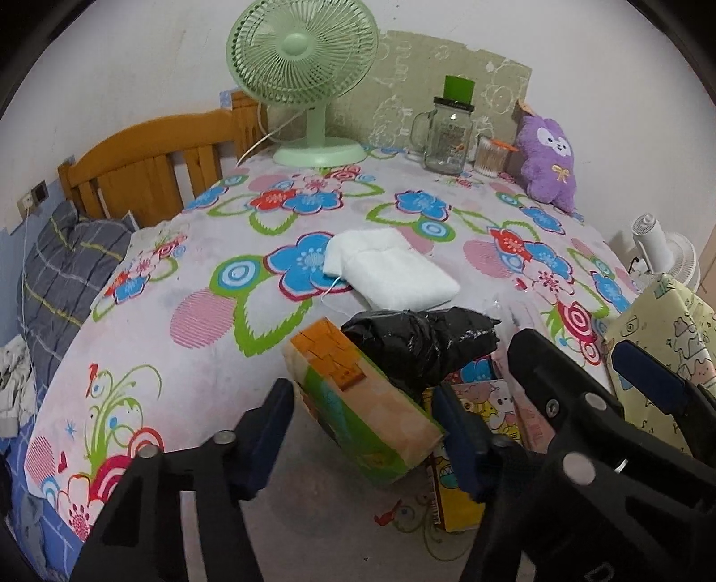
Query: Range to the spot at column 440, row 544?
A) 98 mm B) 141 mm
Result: A
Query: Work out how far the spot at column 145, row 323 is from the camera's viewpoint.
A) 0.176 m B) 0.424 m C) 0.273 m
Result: A
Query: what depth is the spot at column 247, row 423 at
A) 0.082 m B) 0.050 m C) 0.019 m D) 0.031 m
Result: A
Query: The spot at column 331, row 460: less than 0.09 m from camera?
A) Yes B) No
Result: B
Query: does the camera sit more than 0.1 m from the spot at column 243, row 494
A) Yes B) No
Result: B
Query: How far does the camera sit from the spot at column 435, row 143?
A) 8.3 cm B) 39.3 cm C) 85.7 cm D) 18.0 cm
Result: B
